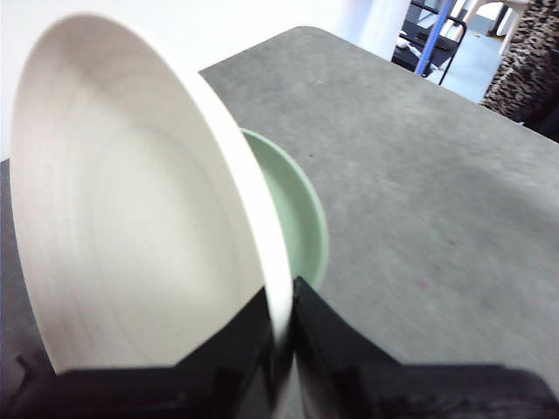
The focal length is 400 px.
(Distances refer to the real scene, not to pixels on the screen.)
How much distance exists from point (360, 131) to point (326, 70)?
0.197 m

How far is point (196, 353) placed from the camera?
3.29 inches

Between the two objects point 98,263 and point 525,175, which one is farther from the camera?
point 525,175

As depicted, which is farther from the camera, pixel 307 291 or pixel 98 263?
pixel 98 263

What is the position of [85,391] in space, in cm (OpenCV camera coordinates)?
(-2.7, 2.4, 5.3)

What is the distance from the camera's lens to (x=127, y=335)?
20.9cm

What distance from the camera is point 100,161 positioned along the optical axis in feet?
0.656

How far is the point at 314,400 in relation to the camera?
8.9cm

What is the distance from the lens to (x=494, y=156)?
0.685 meters

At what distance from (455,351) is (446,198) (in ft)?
0.796

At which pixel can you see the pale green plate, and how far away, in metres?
(297,223), 0.364 metres

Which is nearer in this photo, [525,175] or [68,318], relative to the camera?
[68,318]

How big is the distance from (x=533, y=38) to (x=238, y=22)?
1.153m

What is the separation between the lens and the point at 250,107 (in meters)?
0.691

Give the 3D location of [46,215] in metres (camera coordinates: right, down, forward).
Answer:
(-0.134, 0.003, 0.224)

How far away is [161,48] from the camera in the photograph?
119mm

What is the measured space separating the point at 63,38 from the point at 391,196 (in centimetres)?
49.5

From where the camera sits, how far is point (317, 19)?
0.983 m
